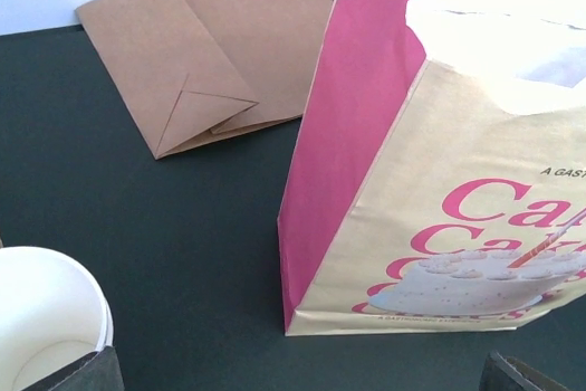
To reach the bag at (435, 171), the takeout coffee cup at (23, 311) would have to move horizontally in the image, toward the right.
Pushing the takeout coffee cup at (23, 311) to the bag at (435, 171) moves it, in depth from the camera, closer
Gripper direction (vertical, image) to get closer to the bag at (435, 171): up.
